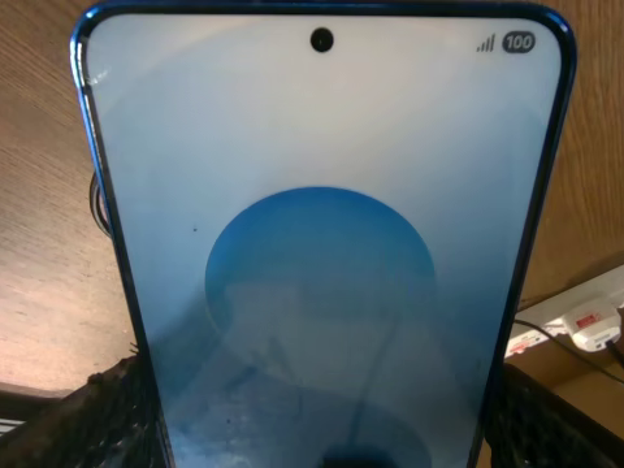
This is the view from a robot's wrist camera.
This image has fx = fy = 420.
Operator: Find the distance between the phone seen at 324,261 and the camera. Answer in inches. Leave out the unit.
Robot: 3.0
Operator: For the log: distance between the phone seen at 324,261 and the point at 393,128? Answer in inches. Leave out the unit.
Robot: 1.0
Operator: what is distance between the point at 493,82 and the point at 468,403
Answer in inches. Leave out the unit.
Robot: 2.6
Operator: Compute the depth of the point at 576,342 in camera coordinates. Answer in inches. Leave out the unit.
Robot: 17.1
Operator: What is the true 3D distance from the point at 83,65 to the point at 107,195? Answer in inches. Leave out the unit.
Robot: 0.8
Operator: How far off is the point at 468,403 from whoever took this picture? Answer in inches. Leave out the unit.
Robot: 3.5
